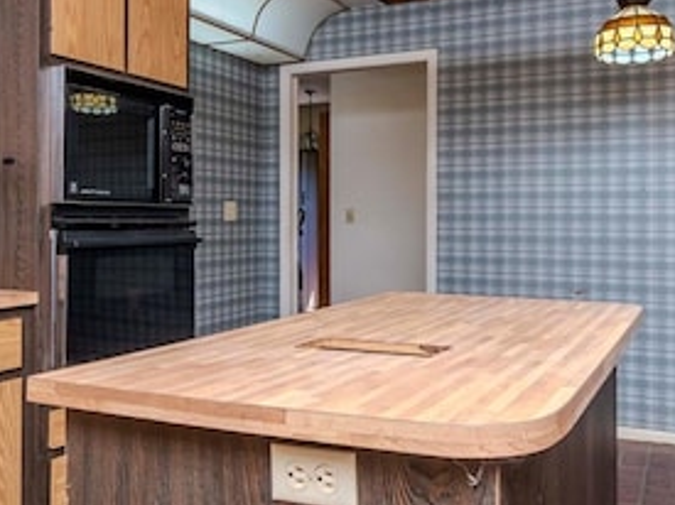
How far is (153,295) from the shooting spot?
299 centimetres

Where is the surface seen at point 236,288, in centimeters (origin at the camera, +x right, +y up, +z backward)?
(-66, -22, -483)

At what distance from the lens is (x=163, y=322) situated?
3.05m

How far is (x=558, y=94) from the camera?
13.5 ft

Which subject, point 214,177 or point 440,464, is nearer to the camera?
point 440,464

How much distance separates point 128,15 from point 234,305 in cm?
236

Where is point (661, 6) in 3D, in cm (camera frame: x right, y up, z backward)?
(174, 133, -384)

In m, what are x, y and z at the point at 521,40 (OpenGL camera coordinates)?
(1.08, 1.25, -4.19)

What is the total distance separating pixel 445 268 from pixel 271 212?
4.34 ft

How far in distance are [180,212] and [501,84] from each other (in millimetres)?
2145

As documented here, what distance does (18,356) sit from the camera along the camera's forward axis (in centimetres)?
249

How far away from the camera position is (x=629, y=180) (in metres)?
3.98

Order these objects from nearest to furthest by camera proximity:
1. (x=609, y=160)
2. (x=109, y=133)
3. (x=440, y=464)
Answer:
(x=440, y=464), (x=109, y=133), (x=609, y=160)

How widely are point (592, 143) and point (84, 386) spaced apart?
11.6ft

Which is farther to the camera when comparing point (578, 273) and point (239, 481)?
point (578, 273)

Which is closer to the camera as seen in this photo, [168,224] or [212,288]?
[168,224]

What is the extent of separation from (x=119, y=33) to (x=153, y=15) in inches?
9.7

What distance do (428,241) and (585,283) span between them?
96cm

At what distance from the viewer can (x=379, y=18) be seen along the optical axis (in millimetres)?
4650

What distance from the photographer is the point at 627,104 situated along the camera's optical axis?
13.0 feet

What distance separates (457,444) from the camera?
0.90 m

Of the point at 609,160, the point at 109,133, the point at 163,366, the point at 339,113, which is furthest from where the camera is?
the point at 339,113

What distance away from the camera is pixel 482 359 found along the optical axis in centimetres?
135
